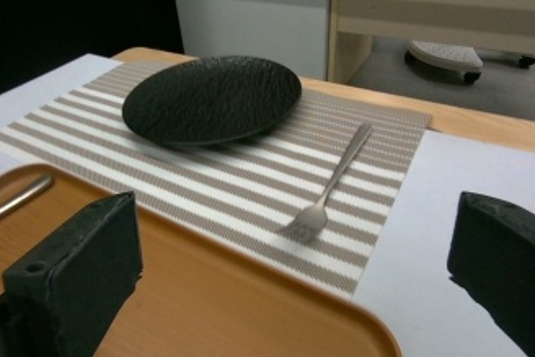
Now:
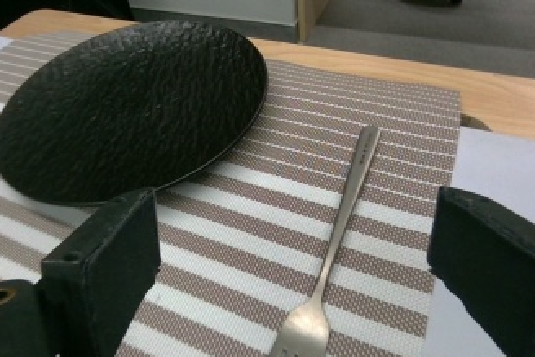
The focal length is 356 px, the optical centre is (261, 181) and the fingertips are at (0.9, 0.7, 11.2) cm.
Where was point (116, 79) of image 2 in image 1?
[199, 87]
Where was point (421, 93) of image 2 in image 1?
[404, 113]
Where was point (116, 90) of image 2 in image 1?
[199, 93]
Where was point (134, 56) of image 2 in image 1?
[211, 75]
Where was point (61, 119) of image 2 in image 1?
[162, 106]
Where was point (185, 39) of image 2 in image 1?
[247, 68]
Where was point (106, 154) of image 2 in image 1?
[193, 125]
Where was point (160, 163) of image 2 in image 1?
[229, 131]
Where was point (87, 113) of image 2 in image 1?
[179, 104]
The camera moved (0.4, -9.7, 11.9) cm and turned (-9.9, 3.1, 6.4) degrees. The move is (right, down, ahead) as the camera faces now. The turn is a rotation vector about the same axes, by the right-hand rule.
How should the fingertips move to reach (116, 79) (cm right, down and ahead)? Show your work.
In image 1: (199, 87)
Lens distortion: small
Without the rotation = (199, 87) rotated by (9.9, -3.1, -6.4) degrees = (160, 25)
Parallax in y = 25 - 79 = -54 px
Pixels from centre = 25 - 181 = -156 px
Depth = (focal length * move down - pixels from centre * move ahead) / parallax = (356 * (-9.7) - (-156) * 11.9) / (-54) = (-3453.2 - (-1856.4)) / (-54) = -1596.8 / (-54) = 29.6 cm
Right of the camera ~ -12.2 cm
Down from the camera ~ -8.7 cm
Offset = (right, down, depth) - fingertips = (-12.2, -8.7, 29.6) - (0.9, 0.7, 11.2) = (-13.1, -9.4, 18.4) cm
Between the fingers? no
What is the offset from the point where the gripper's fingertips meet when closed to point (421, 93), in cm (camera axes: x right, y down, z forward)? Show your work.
In image 1: (404, 113)
Lens distortion: small
Without the rotation = (404, 113) rotated by (9.9, -3.1, -6.4) degrees = (377, 33)
Parallax in y = 33 - 93 = -60 px
Pixels from centre = 33 - 181 = -148 px
Depth = (focal length * move down - pixels from centre * move ahead) / parallax = (356 * (-9.7) - (-148) * 11.9) / (-60) = (-3453.2 - (-1761.2)) / (-60) = -1692 / (-60) = 28.2 cm
Right of the camera ~ 12.8 cm
Down from the camera ~ -7.1 cm
Offset = (right, down, depth) - fingertips = (12.8, -7.1, 28.2) - (0.9, 0.7, 11.2) = (11.9, -7.8, 17.0) cm
Between the fingers? no
